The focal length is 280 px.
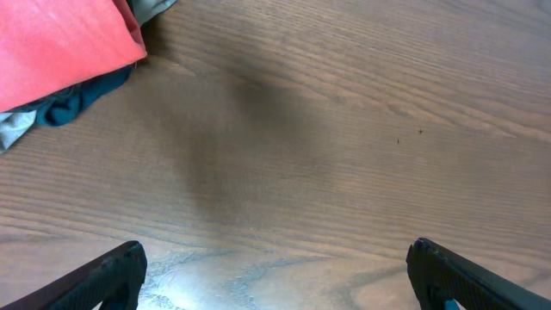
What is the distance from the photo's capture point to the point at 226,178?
0.965 ft

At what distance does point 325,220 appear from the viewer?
0.309m

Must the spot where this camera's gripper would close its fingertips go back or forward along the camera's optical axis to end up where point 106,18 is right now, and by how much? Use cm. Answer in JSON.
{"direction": "forward", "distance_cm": 8.7}

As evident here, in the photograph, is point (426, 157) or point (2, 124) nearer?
point (2, 124)

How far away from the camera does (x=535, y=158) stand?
40.0cm

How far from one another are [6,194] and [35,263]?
67mm

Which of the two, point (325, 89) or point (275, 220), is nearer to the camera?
point (275, 220)

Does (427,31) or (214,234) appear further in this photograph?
(427,31)

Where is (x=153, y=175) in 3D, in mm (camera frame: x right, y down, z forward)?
(-124, 20, 279)

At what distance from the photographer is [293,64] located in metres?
0.341

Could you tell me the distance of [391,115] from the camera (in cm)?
35.8

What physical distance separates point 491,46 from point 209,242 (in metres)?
0.495

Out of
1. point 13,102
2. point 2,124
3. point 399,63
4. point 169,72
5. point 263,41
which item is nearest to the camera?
point 13,102

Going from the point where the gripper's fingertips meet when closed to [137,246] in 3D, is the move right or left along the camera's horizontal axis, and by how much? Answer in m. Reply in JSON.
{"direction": "left", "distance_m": 0.045}

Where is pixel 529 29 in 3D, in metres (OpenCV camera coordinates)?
(0.414, -0.206, 0.455)

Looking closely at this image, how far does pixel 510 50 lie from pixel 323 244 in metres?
0.431

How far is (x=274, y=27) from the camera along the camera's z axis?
34.6cm

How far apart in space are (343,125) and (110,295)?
300mm

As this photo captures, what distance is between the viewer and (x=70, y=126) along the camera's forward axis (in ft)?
0.888

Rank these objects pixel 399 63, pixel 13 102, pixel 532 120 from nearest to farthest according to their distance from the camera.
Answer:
pixel 13 102 → pixel 399 63 → pixel 532 120

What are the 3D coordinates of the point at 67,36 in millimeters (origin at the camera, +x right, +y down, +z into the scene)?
(-138, -78, 181)

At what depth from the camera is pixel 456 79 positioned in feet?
1.300

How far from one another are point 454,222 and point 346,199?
0.147m

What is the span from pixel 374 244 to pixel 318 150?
12.4cm

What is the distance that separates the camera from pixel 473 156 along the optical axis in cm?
37.4

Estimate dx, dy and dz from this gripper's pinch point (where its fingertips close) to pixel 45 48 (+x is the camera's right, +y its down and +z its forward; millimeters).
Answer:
(-151, -103, 85)

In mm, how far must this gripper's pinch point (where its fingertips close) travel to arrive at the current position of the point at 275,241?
205
